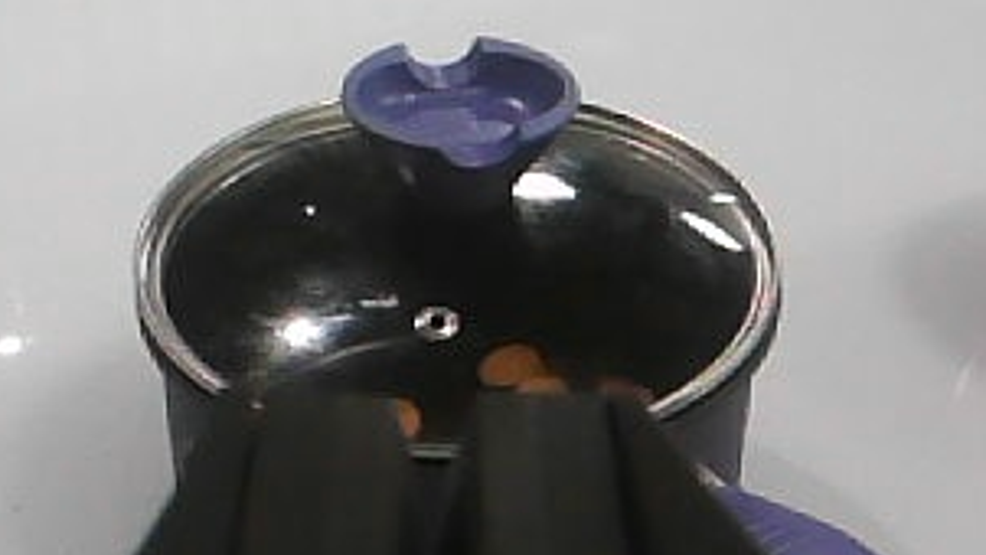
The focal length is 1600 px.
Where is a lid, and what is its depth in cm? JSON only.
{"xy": [298, 256], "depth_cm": 43.5}
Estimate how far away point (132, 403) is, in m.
0.52
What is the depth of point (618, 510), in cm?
10.2
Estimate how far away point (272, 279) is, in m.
0.43
